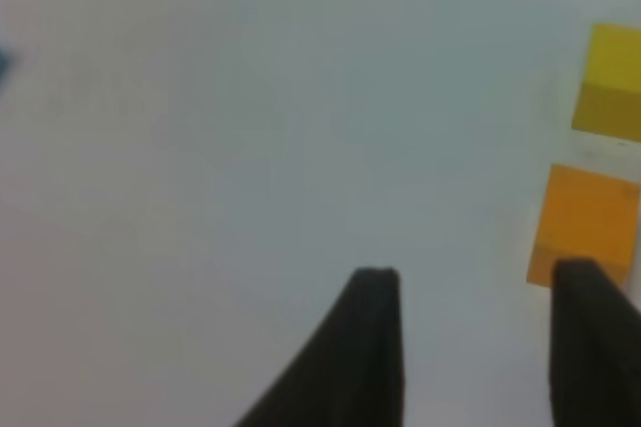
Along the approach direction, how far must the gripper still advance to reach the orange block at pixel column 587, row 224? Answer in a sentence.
Along the tool axis, the orange block at pixel column 587, row 224 sits beyond the tool tip by 211 mm.

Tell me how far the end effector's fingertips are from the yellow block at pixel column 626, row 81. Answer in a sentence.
The straight-line distance between the gripper tips and the yellow block at pixel column 626, row 81 is 300 mm.

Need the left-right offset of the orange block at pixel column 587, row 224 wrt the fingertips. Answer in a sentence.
The sideways correction needed to align the end effector with the orange block at pixel column 587, row 224 is 61 mm to the right.

